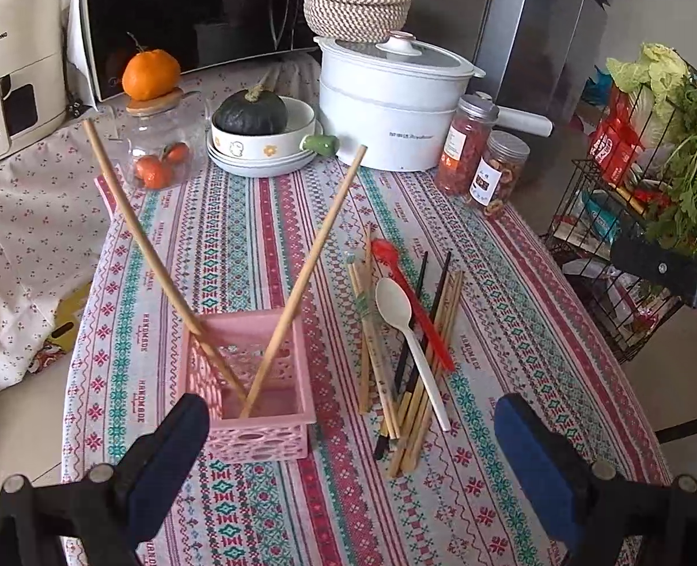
the spot at pixel (95, 297) vs the spot at pixel (233, 323) closest ... spot at pixel (233, 323)
the spot at pixel (310, 50) distance from lens (cm) ... 65.8
the spot at pixel (262, 296) camera depth (cm) ... 34.4
